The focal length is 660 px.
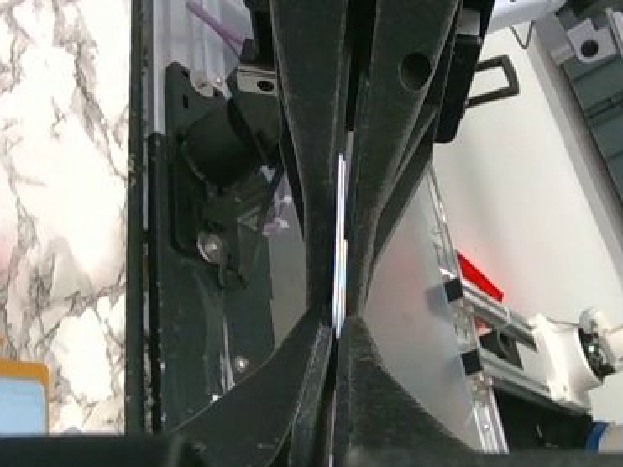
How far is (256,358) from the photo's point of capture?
0.533 metres

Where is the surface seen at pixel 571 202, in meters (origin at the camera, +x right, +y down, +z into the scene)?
(1.023, -0.122, 2.516)

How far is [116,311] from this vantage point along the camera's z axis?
0.447 m

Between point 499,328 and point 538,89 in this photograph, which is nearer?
point 499,328

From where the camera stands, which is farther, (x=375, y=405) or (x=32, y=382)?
(x=32, y=382)

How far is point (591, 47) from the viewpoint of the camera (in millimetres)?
844

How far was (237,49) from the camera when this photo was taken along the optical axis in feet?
2.380

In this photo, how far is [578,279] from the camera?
240.7 cm

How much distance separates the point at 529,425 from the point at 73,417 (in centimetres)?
79.7

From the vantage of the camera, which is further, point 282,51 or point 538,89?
point 538,89

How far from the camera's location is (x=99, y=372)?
1.365 ft

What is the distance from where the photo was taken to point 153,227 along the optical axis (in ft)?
1.680

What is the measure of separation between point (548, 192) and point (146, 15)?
2244 millimetres

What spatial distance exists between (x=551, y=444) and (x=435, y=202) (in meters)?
0.438

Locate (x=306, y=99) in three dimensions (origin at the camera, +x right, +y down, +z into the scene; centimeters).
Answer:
(-0.1, -3.5, 17.3)

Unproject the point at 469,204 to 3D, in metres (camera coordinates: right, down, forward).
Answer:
(0.665, -0.123, 2.732)

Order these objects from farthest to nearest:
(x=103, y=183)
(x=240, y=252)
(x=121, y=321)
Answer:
(x=240, y=252), (x=103, y=183), (x=121, y=321)

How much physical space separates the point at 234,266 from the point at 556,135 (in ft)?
7.774

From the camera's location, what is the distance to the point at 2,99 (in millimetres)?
449

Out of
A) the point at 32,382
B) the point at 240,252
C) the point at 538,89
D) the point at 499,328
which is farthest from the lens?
the point at 538,89

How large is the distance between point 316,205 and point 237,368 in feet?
1.167

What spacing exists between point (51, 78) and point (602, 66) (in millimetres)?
2506

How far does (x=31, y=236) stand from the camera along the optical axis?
42.0 centimetres
